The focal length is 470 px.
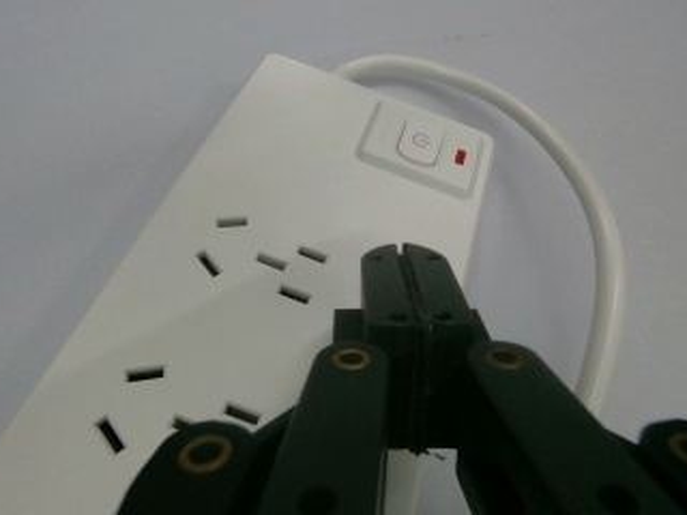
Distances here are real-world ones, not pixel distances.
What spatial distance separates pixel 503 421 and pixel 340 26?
0.20 meters

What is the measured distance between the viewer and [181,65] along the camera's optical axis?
184mm

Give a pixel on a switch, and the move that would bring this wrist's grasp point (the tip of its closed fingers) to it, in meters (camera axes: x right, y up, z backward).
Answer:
(419, 146), offset (0.012, 0.043, -0.034)

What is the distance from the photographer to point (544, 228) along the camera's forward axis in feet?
0.57

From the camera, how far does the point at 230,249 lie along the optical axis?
0.399ft

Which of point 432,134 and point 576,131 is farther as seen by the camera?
point 576,131

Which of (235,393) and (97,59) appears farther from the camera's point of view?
(97,59)

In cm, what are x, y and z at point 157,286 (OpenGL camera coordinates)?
(-4.5, -0.7, -11.4)

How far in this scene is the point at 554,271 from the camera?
166 mm

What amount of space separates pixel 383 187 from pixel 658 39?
0.22 metres

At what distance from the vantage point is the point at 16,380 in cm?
12.1

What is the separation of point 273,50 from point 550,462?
0.622ft

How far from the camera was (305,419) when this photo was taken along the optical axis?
0.06 m

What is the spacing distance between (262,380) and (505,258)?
10.0 cm

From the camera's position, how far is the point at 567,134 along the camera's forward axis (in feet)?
0.67

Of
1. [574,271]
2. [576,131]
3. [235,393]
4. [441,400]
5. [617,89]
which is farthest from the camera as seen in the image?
[617,89]

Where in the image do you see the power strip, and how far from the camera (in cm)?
(252, 290), 11.7 cm

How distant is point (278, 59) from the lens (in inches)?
6.28

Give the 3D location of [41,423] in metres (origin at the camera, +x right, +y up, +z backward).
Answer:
(-0.062, -0.034, -0.096)
